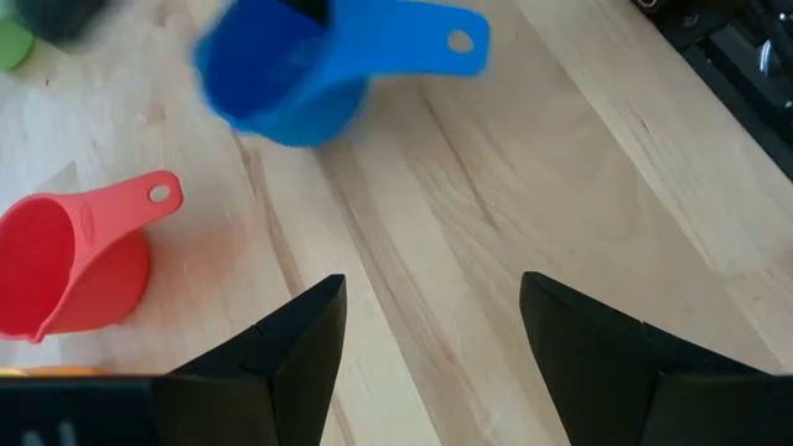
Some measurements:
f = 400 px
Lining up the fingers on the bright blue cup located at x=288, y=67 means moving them 6.8 cm to the left and 6.2 cm up.
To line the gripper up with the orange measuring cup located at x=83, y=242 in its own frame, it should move 17.9 cm to the left and 2.5 cm down.
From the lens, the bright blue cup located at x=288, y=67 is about 20.5 cm away.
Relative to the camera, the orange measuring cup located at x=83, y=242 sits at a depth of 21.2 cm.
